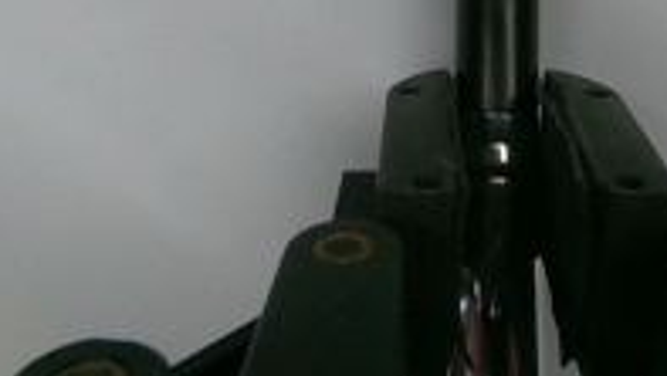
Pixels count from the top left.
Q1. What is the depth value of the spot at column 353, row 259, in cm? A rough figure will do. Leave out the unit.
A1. 7

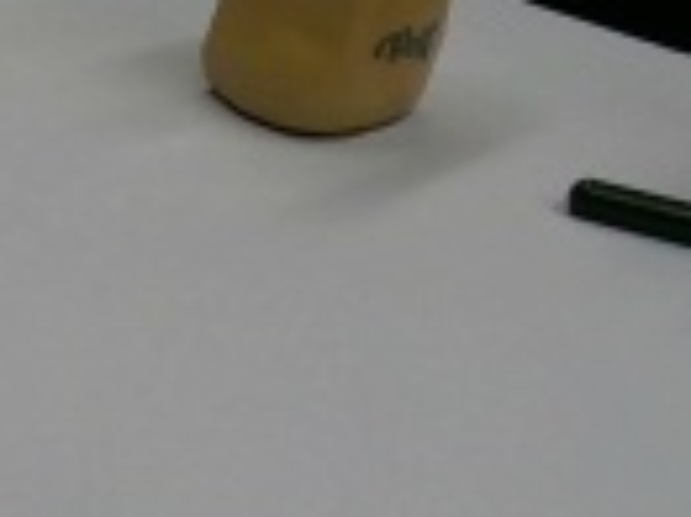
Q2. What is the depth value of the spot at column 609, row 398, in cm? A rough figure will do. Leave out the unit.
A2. 31

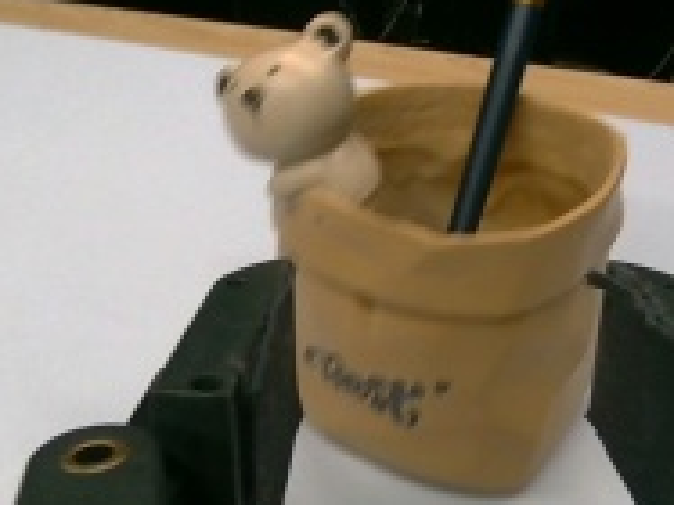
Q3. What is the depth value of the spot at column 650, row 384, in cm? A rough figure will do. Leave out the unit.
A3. 8

